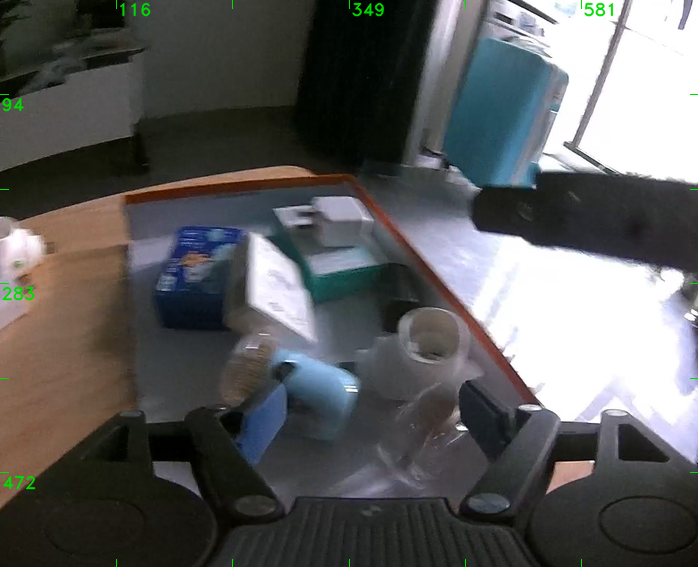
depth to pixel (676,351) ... 1051 mm
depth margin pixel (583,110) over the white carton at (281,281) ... 1727 mm
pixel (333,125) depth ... 1350 mm
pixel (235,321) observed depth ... 233 mm
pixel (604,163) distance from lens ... 2028 mm
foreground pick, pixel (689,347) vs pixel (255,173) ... pixel (255,173)
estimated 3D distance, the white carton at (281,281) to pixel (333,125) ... 1220 mm
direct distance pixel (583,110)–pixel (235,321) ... 2598 mm
